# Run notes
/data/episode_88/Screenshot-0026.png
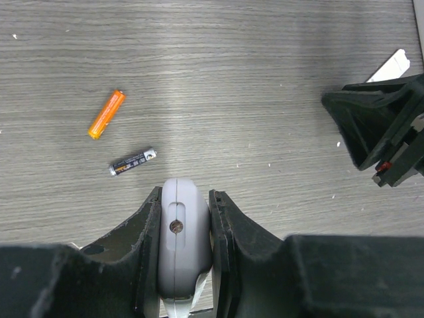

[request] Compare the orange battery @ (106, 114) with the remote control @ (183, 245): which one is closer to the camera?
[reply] remote control
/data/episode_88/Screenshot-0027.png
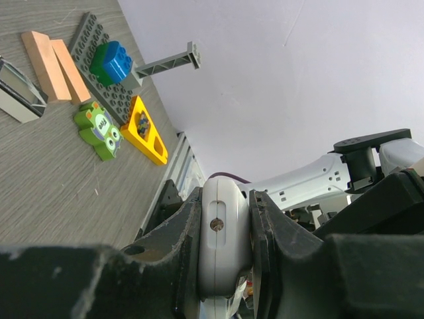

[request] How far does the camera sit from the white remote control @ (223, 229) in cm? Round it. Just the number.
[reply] 11
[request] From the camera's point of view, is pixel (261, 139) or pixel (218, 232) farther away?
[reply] pixel (261, 139)
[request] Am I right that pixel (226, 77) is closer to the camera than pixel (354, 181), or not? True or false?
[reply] False
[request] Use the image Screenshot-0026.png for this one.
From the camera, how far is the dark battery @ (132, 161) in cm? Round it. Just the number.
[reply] 24
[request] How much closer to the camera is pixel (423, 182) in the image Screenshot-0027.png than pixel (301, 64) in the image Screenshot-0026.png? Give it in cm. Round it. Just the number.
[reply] 11
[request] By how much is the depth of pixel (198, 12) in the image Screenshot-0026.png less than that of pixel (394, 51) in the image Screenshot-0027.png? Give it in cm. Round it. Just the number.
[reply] 39
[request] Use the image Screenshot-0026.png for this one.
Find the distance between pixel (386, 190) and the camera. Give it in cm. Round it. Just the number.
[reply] 35
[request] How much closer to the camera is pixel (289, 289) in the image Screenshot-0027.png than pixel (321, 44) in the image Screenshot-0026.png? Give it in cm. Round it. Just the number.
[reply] 21
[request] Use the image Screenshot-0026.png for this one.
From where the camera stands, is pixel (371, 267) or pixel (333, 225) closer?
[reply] pixel (371, 267)
